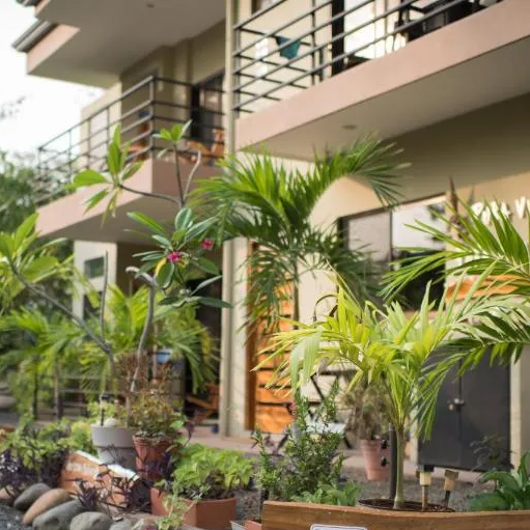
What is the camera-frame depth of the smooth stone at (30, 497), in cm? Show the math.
Edge pixels: (15, 509), (44, 483)
Actual size across the line of sight ≈ 28.7 cm
Apparent size = √((44 - 15)² + (509 - 483)²) = 39 px
Focal length ≈ 900 px
Distance from the camera = focal length · actual size / apparent size = 900 · 28.7 / 39 = 662.3 cm
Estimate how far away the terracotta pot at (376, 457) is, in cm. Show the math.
Edge pixels: (373, 439), (379, 481)
Actual size across the line of sight ≈ 34.6 cm
Apparent size = √((379 - 373)² + (481 - 439)²) = 42 px
Distance from the camera = focal length · actual size / apparent size = 900 · 34.6 / 42 = 741.4 cm
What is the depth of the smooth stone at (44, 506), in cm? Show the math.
Edge pixels: (22, 522), (68, 492)
Actual size across the line of sight ≈ 38.4 cm
Apparent size = √((68 - 22)² + (522 - 492)²) = 55 px
Distance from the camera = focal length · actual size / apparent size = 900 · 38.4 / 55 = 628.4 cm
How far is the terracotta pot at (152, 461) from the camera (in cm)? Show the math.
Edge pixels: (152, 437), (152, 481)
Actual size across the line of sight ≈ 28.2 cm
Apparent size = 481 - 437 = 44 px
Distance from the camera = focal length · actual size / apparent size = 900 · 28.2 / 44 = 576.8 cm
